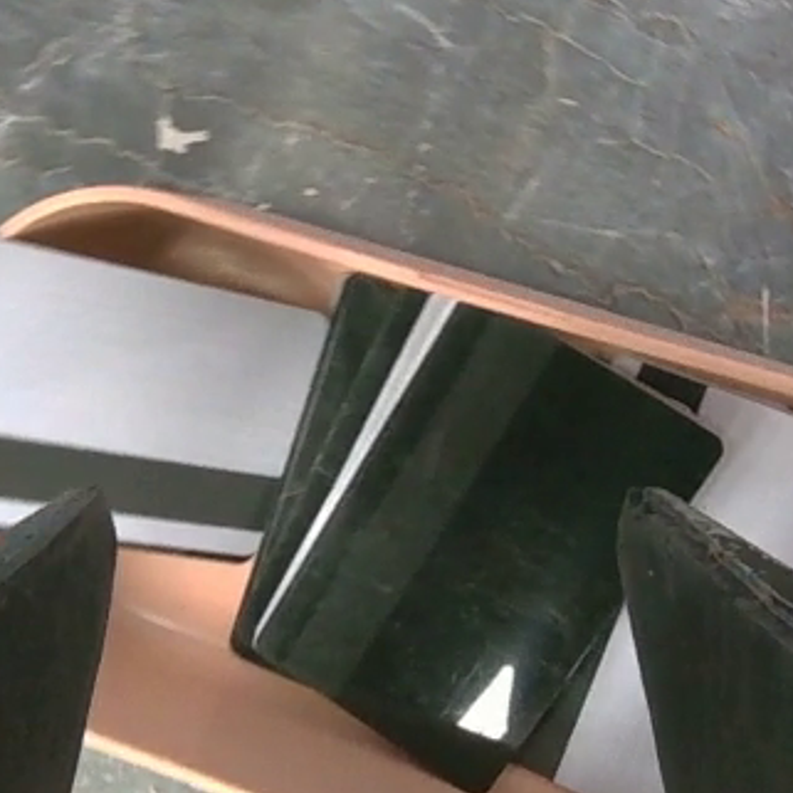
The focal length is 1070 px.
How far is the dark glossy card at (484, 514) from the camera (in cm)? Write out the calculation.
Physical size ≈ 8.5 cm
Opposite edges: (355, 715), (587, 355)
Apparent size = √((587 - 355)² + (715 - 355)²) = 428 px
Distance = focal length × physical size / apparent size = 1070 × 8.5 / 428 = 21.2 cm
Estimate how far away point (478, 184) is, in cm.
21.1
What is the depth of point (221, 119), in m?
0.22
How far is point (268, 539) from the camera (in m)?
0.22
